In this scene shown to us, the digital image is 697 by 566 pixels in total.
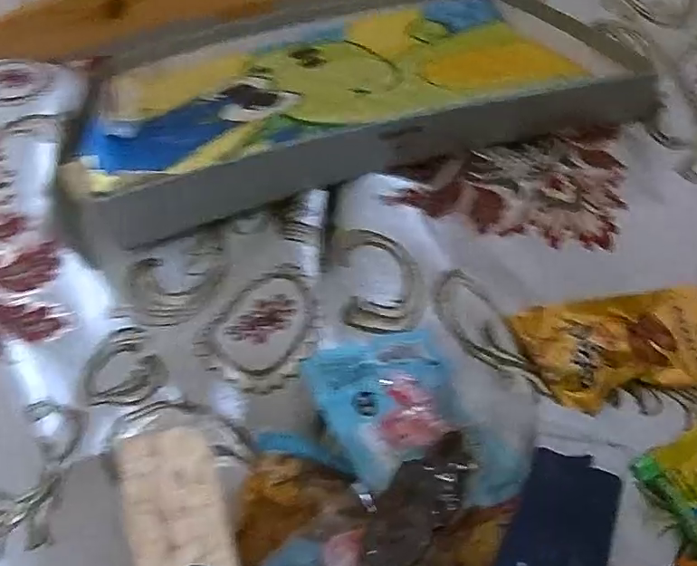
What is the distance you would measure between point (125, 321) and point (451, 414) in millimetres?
186

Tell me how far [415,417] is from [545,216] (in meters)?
0.145

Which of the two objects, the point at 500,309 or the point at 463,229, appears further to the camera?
the point at 463,229

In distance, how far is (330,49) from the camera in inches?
21.68

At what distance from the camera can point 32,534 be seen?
0.246 m

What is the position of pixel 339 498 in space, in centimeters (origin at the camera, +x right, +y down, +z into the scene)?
(-0.4, 8.5, 25.8)

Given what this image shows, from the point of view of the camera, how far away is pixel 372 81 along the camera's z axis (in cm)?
49.3

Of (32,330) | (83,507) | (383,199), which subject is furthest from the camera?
(383,199)

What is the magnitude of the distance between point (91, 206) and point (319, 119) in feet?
0.553

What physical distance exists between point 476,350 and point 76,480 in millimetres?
191

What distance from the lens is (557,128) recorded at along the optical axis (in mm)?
398

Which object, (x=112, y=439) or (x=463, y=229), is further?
(x=463, y=229)

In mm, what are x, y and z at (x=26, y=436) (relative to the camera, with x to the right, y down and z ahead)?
(-146, 62, 271)

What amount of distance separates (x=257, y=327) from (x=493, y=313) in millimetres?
113

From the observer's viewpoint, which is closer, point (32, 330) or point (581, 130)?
point (32, 330)

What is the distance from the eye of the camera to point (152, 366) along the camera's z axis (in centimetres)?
30.7

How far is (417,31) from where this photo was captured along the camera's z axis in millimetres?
562

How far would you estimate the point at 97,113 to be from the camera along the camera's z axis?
1.567 feet

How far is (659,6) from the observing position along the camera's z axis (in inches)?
18.10

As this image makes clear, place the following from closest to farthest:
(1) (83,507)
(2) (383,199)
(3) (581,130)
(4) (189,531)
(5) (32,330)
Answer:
1. (4) (189,531)
2. (1) (83,507)
3. (5) (32,330)
4. (2) (383,199)
5. (3) (581,130)

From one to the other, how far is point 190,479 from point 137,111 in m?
0.354

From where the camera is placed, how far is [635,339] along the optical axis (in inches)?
11.81

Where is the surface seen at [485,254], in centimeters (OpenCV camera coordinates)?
(7.1, -1.6, 34.6)
